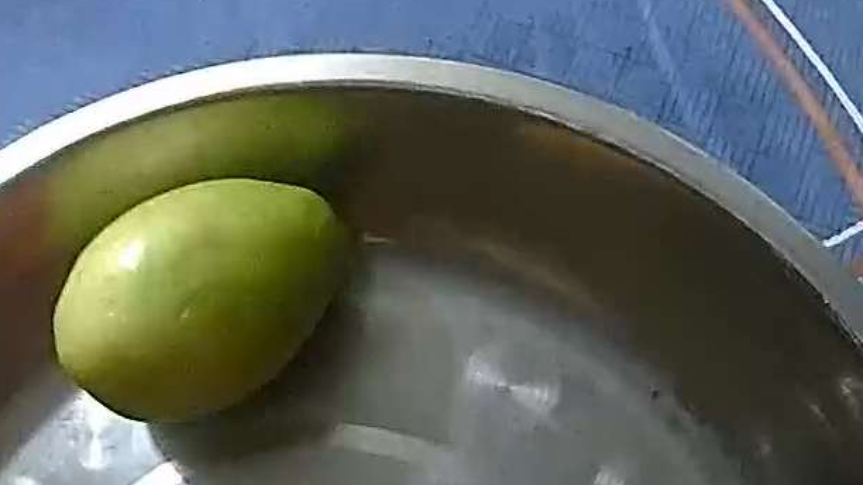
<question>How far from the camera would you say the green fruit at (191,299) is, in meters? Reply in plain English.</question>
<answer>0.139 m, roughly.</answer>
<question>check: width of the green fruit at (191,299) < 0.1 m? True or false?</question>
<answer>true</answer>
<question>the depth at the steel bowl at (583,343), in meters? Reply in plain English.</question>
<answer>Somewhere near 0.156 m.</answer>
